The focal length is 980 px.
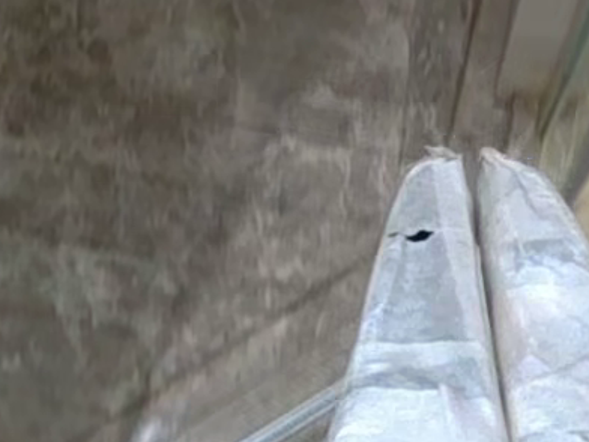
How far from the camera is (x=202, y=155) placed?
951mm

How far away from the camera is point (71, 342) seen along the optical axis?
907mm

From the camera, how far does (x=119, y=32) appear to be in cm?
99.3

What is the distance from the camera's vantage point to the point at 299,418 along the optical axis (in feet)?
2.79

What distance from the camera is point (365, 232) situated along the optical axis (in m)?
0.92

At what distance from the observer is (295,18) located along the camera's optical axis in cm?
98.5

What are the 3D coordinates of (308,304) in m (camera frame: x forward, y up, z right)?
(0.905, -0.077, 0.015)

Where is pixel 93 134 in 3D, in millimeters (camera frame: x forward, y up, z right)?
(963, 83, -191)

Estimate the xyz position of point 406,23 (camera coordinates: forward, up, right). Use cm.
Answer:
(97.7, 19.9, 11.4)

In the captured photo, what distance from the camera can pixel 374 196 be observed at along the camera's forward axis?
0.92 metres

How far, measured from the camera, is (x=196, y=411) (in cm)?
88.4

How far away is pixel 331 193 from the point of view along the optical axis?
36.72 inches
